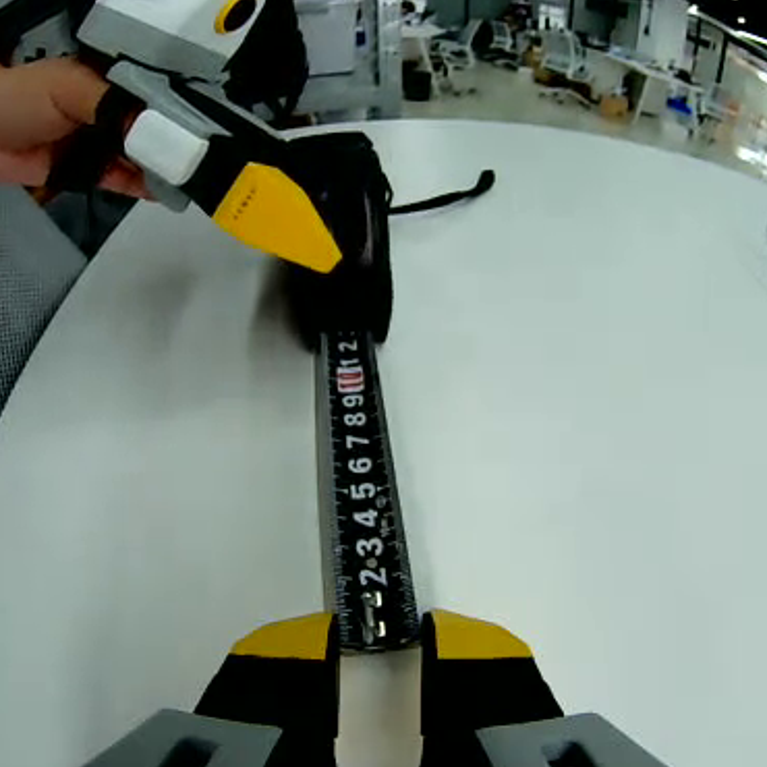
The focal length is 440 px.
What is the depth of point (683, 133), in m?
3.006
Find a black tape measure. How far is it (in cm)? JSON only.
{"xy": [370, 587], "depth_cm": 11.3}
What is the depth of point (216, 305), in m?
0.232
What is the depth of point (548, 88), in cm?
339.5
